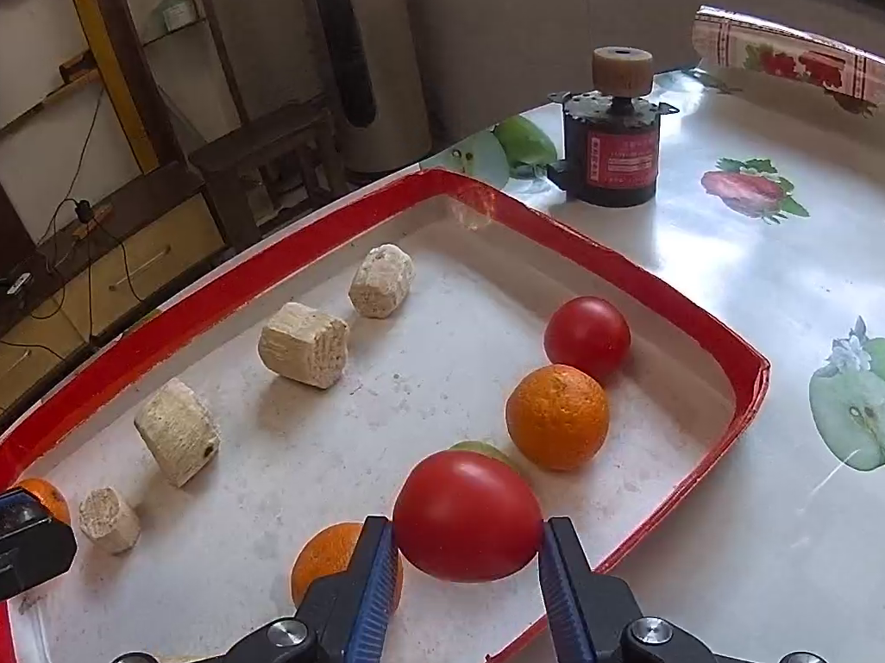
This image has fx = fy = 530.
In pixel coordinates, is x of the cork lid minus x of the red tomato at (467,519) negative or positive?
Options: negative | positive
positive

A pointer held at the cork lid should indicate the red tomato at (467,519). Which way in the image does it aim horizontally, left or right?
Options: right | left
left

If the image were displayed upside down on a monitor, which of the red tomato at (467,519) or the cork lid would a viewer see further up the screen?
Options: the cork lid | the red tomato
the red tomato

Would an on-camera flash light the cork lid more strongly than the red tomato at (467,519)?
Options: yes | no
no

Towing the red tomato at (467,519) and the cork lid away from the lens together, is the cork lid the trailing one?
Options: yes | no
no

